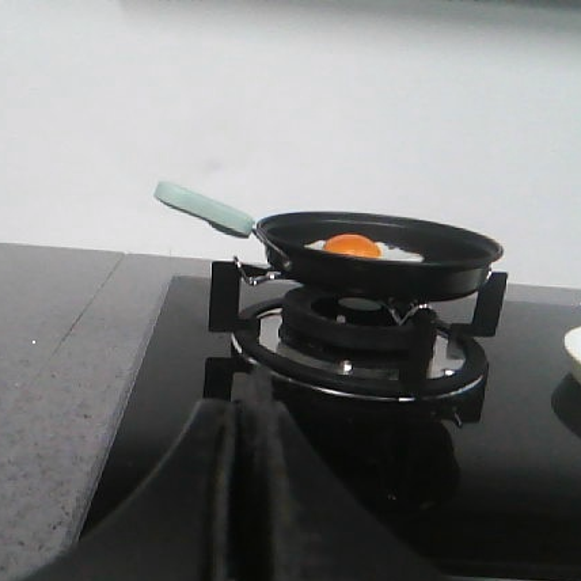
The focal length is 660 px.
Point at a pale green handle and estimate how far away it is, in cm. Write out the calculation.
Location: (202, 207)
Edge pixels: (155, 189), (252, 230)
Apparent span = √((252 - 155)² + (230 - 189)²) = 105 px
Real span ≈ 6.4 cm
Depth = focal length · real span / apparent span = 660 · 6.4 / 105 = 40.2 cm
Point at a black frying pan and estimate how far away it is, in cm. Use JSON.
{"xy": [391, 277], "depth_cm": 38.4}
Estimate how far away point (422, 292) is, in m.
0.392
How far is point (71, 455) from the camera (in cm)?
32.4
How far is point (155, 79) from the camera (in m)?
0.683
